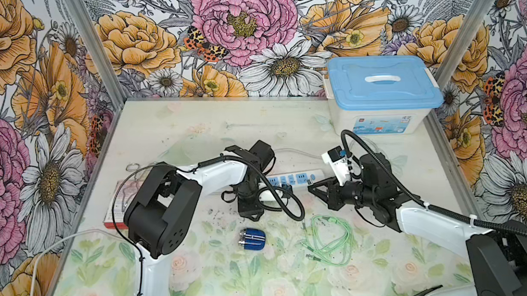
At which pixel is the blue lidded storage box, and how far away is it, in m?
(366, 95), 1.016 m
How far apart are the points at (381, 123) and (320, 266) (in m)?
0.495
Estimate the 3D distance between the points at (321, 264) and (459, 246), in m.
0.410
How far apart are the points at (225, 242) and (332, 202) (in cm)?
32.1
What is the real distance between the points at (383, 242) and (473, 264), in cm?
44.1
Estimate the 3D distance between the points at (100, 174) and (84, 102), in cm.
23.5
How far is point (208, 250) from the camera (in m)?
0.875
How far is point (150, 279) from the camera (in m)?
0.579
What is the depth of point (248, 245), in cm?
86.5
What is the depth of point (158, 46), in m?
1.105
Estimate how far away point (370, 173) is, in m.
0.726
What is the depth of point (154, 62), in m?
1.156
